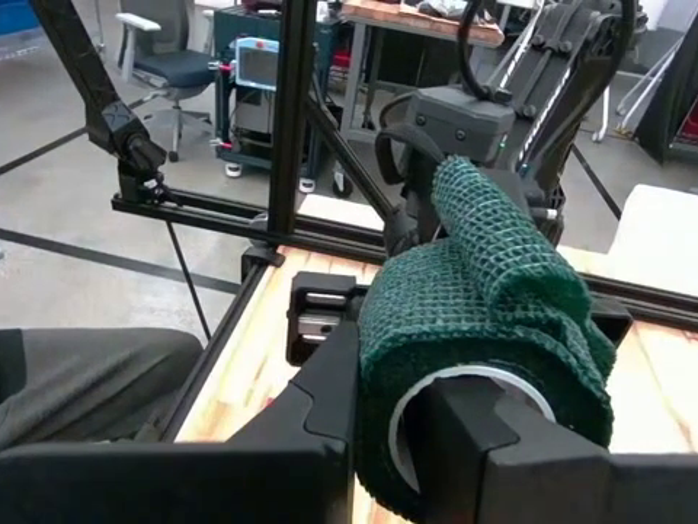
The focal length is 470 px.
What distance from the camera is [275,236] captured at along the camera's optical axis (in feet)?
2.362

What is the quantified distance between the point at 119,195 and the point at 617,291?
793 mm

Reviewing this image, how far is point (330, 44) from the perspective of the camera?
2213 mm

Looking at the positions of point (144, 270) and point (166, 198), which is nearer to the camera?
point (166, 198)

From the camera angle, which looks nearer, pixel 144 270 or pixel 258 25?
pixel 144 270

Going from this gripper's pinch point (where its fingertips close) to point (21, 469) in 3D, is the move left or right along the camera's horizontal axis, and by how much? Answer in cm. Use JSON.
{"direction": "left", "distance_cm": 3.2}

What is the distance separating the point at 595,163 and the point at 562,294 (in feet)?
13.746

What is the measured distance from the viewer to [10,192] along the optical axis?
226.1cm

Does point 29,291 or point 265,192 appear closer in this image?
point 29,291

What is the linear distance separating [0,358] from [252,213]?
0.436 m

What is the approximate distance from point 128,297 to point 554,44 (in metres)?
1.766

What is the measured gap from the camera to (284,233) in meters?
0.722

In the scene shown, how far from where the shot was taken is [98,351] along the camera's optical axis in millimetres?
722

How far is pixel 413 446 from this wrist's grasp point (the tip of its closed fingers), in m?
0.026

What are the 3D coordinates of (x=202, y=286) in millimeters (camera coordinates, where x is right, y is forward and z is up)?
(-598, 1897, -98)

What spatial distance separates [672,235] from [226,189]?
79.15 inches

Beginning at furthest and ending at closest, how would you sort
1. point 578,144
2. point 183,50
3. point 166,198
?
point 578,144, point 183,50, point 166,198

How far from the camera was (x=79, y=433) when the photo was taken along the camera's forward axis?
682 millimetres

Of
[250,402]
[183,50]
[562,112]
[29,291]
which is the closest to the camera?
[562,112]

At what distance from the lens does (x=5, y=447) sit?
2.012 feet

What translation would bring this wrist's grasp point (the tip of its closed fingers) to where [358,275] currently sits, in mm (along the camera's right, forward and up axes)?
(5, 584, -1)

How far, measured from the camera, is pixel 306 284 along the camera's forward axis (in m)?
0.247

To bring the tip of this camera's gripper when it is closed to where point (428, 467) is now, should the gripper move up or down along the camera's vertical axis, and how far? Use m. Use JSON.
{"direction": "down", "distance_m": 0.017}

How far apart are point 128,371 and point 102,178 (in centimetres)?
213.9

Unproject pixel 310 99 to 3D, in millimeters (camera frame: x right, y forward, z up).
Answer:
(-51, 605, 209)

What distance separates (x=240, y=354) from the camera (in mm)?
537

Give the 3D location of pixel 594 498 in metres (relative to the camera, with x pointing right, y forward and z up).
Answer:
(0.021, 0.041, -0.020)
